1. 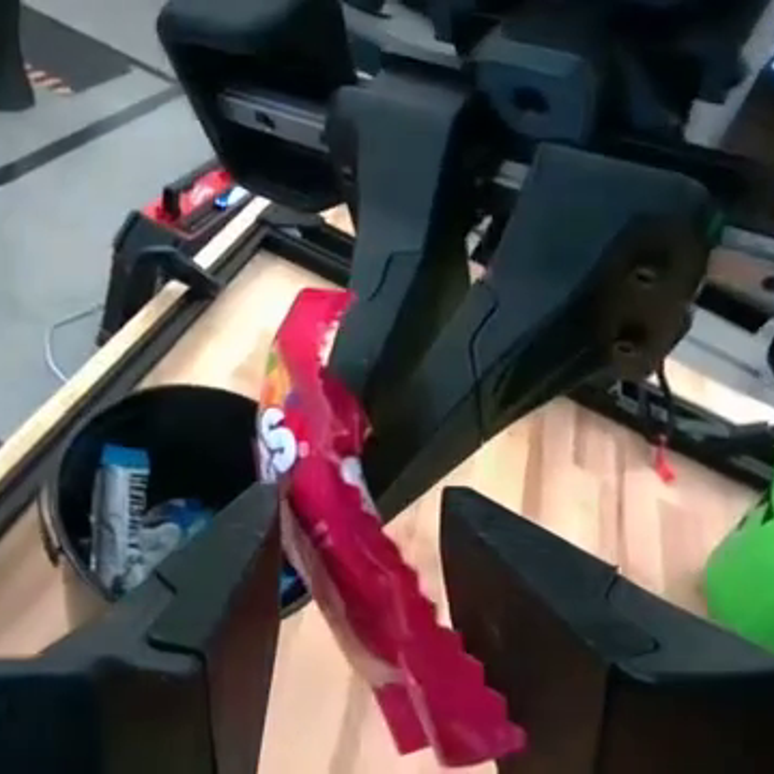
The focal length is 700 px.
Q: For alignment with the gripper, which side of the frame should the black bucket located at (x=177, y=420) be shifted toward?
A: Right.
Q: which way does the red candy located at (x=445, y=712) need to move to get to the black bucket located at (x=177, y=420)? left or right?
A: Left.
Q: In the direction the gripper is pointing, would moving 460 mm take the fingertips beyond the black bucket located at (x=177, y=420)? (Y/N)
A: Y.
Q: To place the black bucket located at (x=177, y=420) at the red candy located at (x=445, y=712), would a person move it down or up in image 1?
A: Down.
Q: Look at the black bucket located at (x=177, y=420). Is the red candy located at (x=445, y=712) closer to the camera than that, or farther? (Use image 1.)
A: Closer.
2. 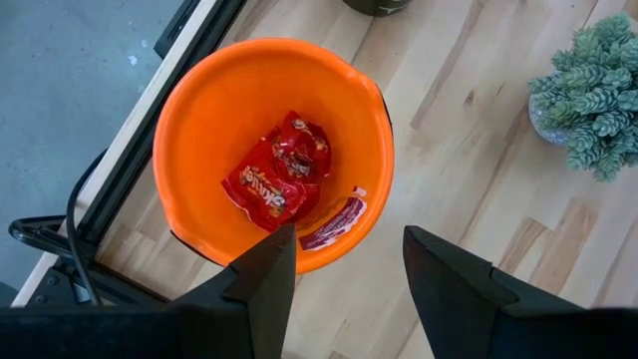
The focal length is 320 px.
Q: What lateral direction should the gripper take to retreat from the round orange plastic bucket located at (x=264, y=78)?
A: Right.
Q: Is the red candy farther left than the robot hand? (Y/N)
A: Y.
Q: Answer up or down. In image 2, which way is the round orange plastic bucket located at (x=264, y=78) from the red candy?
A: Up.
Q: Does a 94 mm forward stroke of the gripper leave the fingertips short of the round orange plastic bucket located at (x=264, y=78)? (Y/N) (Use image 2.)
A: Y.
